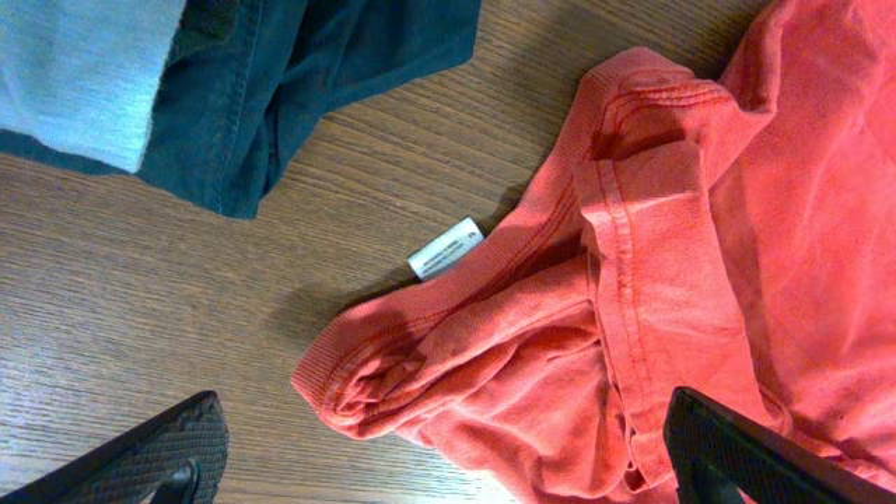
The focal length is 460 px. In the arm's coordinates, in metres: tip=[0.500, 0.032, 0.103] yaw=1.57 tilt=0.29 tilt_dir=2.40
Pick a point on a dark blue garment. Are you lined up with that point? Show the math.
Dark blue garment: at (300, 56)
Spot straight below the gripper: (400, 270)
Gap right in the image ≈ -0.033 m
Gap up in the image ≈ 0.081 m
Image right, in the arm's axes = (cos(yaw), sin(yaw)) = (cos(1.57), sin(1.57)) = (0.001, 1.000)
Image up, in the arm's axes = (-sin(yaw), cos(yaw)) = (-1.000, 0.001)
Move = gap right * image right + gap up * image up = -0.033 * (0.001, 1.000) + 0.081 * (-1.000, 0.001) = (-0.081, -0.033) m
Target = tip + move = (0.500, 0.032) + (-0.081, -0.033) = (0.419, -0.001) m
Length of the move = sqrt((-0.081)^2 + (-0.033)^2) = 0.087 m
Lined up (within 0.02 m)? 0.087 >= 0.02, so no
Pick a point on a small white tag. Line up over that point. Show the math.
Small white tag: at (450, 247)
Spot straight below the gripper: (400, 270)
Gap right in the image ≈ 0.022 m
Gap up in the image ≈ 0.010 m
Image right, in the arm's axes = (cos(yaw), sin(yaw)) = (cos(1.57), sin(1.57)) = (0.001, 1.000)
Image up, in the arm's axes = (-sin(yaw), cos(yaw)) = (-1.000, 0.001)
Move = gap right * image right + gap up * image up = 0.022 * (0.001, 1.000) + 0.010 * (-1.000, 0.001) = (-0.010, 0.022) m
Target = tip + move = (0.500, 0.032) + (-0.010, 0.022) = (0.490, 0.054) m
Length of the move = sqrt((-0.010)^2 + 0.022^2) = 0.024 m
Already lined up (within 0.02 m)? 0.024 >= 0.02, so no
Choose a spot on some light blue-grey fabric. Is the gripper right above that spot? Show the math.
Light blue-grey fabric: at (86, 48)
Spot straight below the gripper: (400, 270)
Gap right in the image ≈ -0.074 m
Gap up in the image ≈ 0.075 m
Image right, in the arm's axes = (cos(yaw), sin(yaw)) = (cos(1.57), sin(1.57)) = (0.001, 1.000)
Image up, in the arm's axes = (-sin(yaw), cos(yaw)) = (-1.000, 0.001)
Move = gap right * image right + gap up * image up = -0.074 * (0.001, 1.000) + 0.075 * (-1.000, 0.001) = (-0.075, -0.074) m
Target = tip + move = (0.500, 0.032) + (-0.075, -0.074) = (0.425, -0.042) m
Length of the move = sqrt((-0.075)^2 + (-0.074)^2) = 0.105 m
Lined up (within 0.02 m)? 0.105 >= 0.02, so no
